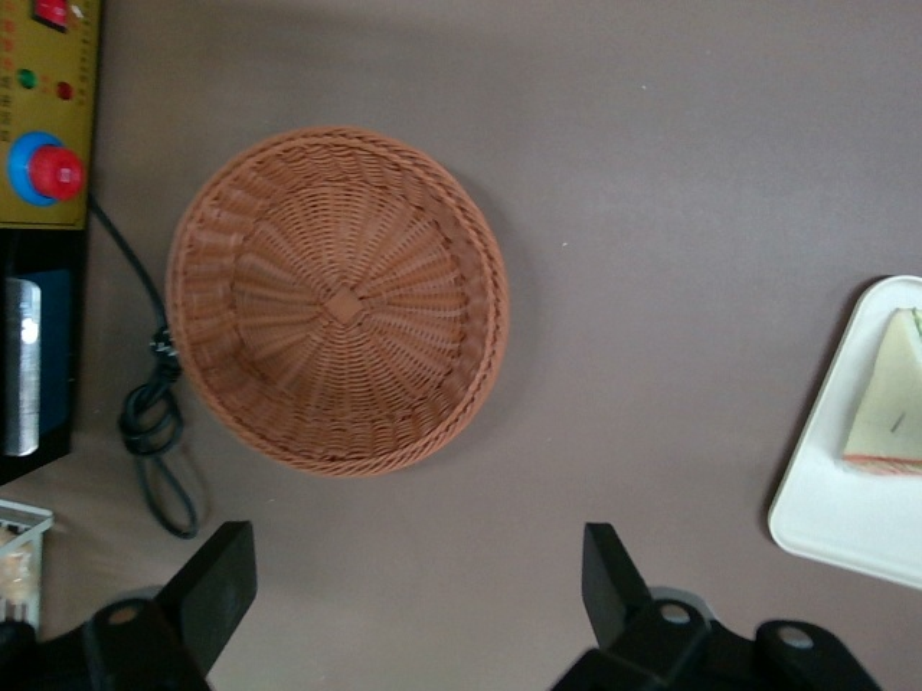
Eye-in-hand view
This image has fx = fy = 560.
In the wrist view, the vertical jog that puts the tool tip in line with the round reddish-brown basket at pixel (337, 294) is 4.8cm up.
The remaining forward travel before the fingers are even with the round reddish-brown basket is 35.2cm.
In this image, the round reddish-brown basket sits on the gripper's left.
